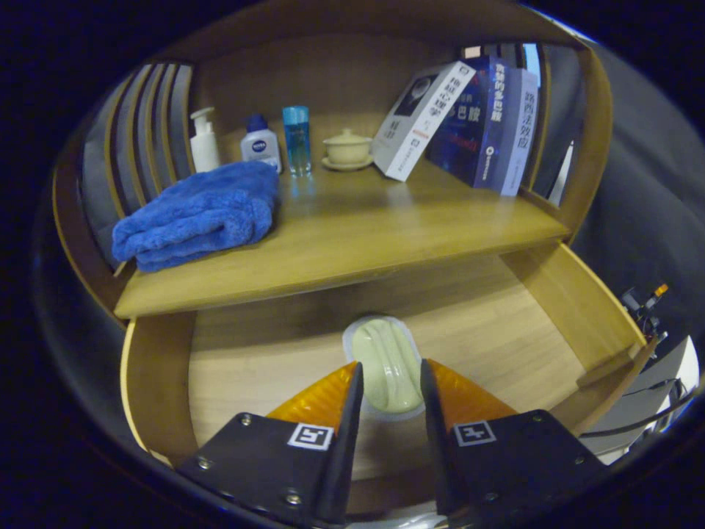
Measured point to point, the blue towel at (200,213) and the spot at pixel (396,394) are 0.257 metres apart.
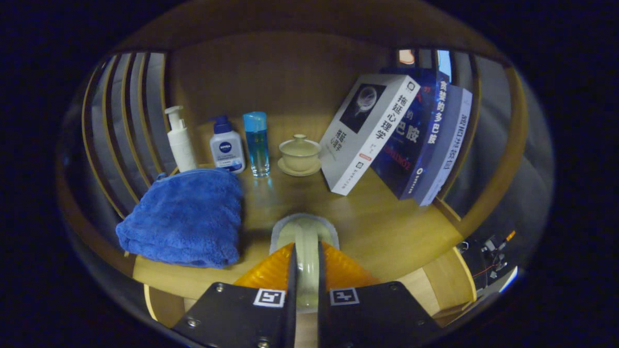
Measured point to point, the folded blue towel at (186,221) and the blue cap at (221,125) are 0.202 metres apart.
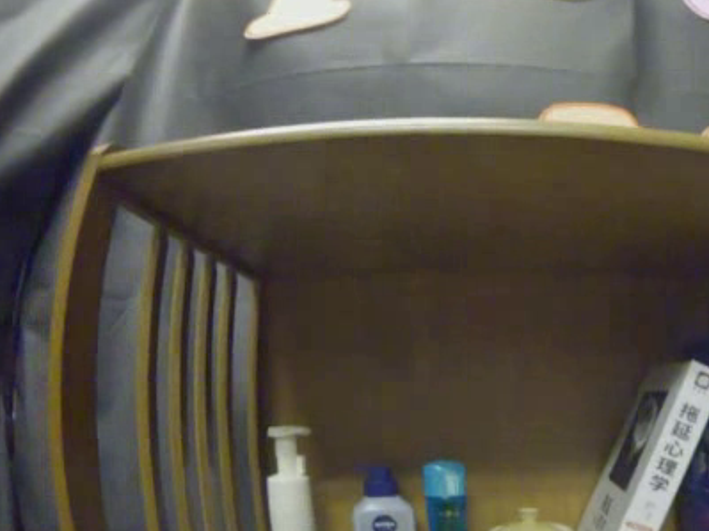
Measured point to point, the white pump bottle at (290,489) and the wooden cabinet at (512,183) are 0.371 metres apart.
